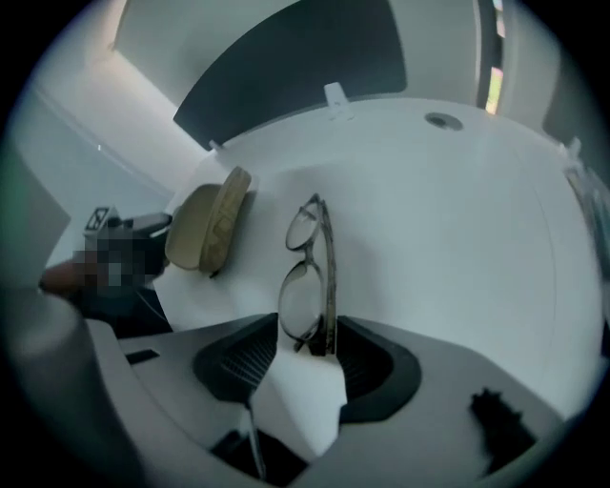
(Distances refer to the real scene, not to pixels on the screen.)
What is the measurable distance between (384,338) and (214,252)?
0.176m

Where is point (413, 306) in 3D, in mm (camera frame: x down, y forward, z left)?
(49, 91, -83)

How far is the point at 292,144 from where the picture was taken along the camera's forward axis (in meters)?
0.250

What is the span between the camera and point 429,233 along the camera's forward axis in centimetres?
10.5

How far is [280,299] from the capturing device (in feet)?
0.425

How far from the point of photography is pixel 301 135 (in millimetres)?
252

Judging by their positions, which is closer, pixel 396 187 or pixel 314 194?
pixel 396 187

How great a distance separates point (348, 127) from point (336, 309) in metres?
0.281

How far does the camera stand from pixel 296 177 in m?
0.198

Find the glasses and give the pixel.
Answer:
(310,287)

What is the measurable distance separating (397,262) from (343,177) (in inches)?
4.59

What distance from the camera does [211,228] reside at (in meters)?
0.145

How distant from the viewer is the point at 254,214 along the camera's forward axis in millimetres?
201

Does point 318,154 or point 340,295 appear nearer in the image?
point 340,295

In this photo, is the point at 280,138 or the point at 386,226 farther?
the point at 280,138

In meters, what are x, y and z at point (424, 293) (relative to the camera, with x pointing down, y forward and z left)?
(0.039, 0.091, -0.093)

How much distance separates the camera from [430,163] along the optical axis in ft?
0.412

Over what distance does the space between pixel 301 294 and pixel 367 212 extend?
0.333 ft
